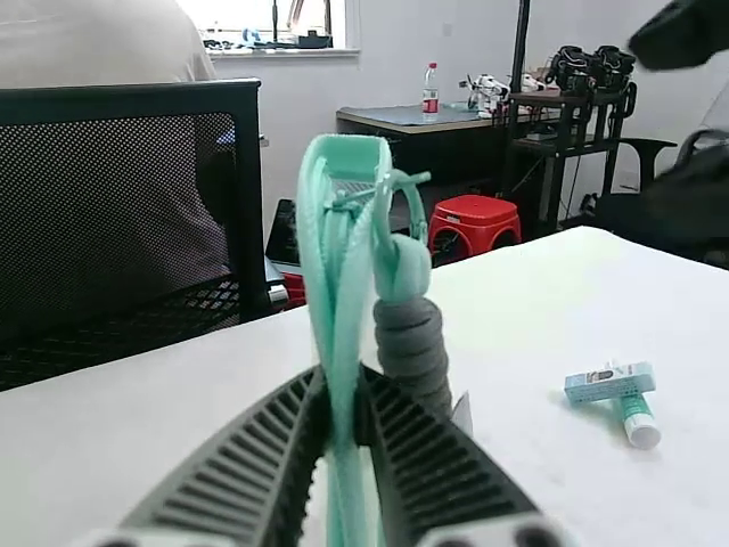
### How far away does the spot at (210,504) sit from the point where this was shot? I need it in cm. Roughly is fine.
approx. 8 cm

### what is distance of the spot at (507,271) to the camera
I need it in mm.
approx. 567 mm

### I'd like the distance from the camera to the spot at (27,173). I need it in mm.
approx. 557 mm

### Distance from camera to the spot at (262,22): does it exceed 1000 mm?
yes

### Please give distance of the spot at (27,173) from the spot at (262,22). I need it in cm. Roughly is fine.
approx. 221 cm

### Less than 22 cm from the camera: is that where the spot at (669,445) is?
no

